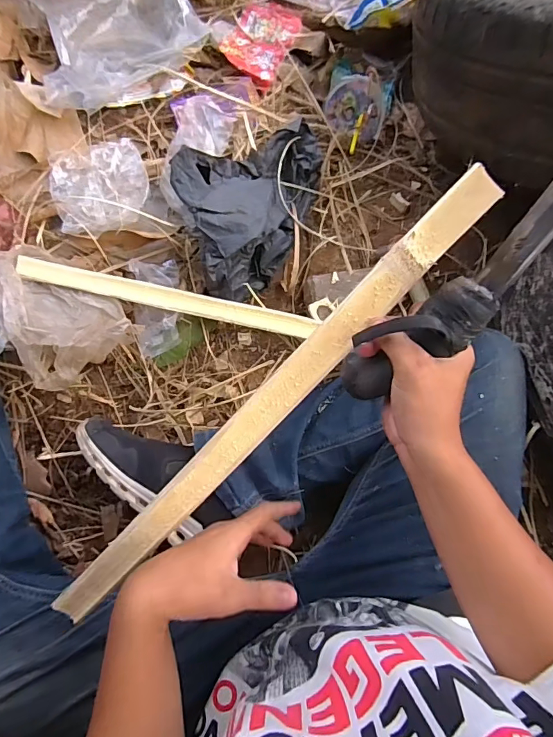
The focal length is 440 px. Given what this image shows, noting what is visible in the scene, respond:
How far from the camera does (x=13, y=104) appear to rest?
67.6cm

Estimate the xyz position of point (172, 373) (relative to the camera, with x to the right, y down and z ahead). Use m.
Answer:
(-0.150, 0.006, 0.639)

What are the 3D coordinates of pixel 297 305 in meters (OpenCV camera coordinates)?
(0.031, -0.094, 0.660)

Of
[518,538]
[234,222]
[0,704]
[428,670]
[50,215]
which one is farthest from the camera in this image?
[50,215]

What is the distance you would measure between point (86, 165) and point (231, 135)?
0.223 metres

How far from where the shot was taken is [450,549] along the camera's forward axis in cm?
34.9

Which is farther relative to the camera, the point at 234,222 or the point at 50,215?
the point at 50,215

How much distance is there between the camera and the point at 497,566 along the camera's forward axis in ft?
1.072

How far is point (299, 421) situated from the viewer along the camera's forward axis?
0.576 meters

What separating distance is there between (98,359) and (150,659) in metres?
0.391

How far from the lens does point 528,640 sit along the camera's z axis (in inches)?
12.59

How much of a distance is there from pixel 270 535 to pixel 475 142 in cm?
49.0

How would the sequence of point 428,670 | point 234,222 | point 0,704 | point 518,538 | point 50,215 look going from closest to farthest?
1. point 428,670
2. point 518,538
3. point 0,704
4. point 234,222
5. point 50,215

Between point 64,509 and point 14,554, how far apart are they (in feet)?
0.365

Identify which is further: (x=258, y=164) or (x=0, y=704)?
(x=258, y=164)

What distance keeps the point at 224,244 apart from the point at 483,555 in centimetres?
45.8

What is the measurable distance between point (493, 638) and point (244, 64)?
32.41 inches

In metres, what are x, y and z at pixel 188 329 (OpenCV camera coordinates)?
(-0.125, -0.055, 0.626)

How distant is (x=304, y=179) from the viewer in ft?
2.103

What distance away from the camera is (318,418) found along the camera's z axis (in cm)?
57.9

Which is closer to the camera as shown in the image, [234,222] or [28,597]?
[28,597]

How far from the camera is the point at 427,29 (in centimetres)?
53.9

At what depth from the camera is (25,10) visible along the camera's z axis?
0.692 m
